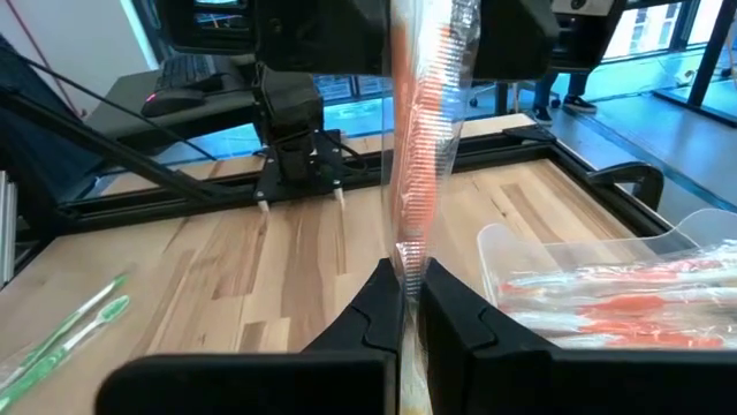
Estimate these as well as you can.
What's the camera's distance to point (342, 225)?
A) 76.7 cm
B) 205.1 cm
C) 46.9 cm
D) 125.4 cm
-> C
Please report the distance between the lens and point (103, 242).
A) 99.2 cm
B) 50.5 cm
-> B
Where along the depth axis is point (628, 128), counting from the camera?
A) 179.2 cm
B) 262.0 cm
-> B
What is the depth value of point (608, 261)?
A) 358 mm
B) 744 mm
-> A
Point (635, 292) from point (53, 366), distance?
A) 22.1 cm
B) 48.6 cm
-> B
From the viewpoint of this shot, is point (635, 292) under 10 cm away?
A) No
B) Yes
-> A
